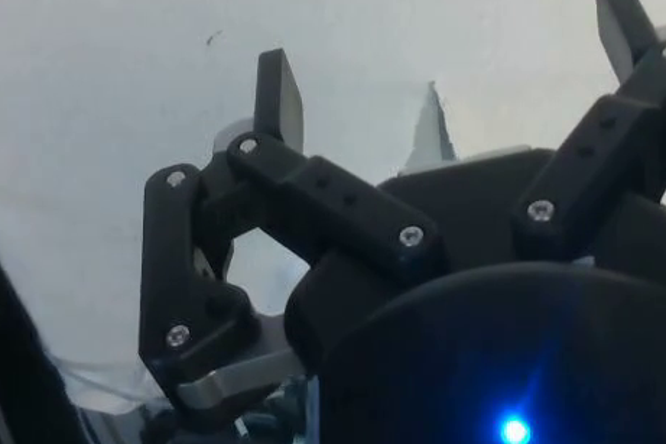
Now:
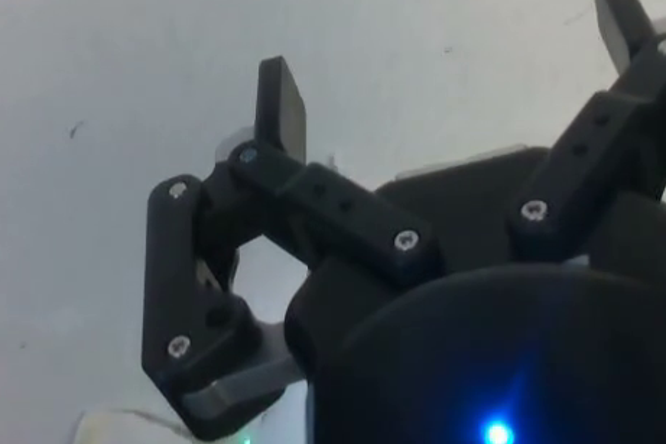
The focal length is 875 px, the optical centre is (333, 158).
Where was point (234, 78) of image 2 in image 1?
[357, 0]
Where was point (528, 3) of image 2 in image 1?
out of view
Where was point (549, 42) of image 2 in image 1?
out of view
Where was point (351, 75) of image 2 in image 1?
[462, 5]
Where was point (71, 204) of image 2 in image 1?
[197, 108]
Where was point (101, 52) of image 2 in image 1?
out of view
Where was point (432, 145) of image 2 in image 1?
[526, 77]
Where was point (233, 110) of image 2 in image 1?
[352, 30]
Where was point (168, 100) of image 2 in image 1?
[296, 16]
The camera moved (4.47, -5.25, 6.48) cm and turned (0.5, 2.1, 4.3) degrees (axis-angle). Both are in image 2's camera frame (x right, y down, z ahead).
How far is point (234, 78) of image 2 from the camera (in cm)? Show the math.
Match in image 1: (357, 0)
Lens distortion: small
Without the rotation = (357, 0) rotated by (-0.5, -2.1, -4.3) degrees = (313, 8)
Parallax in x = 313 - 234 = 79 px
Pixels from centre = 313 - 333 = -20 px
Depth = (focal length * move right - pixels from centre * move ahead) / parallax = (875 * 4.47 - (-20) * 6.48) / 79 = (3911.25 - (-129.6)) / 79 = 4040.85 / 79 = 51.1 cm
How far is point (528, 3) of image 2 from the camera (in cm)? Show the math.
Match in image 1: out of view, so can't triangulate
Depth ≈ 48.9 cm
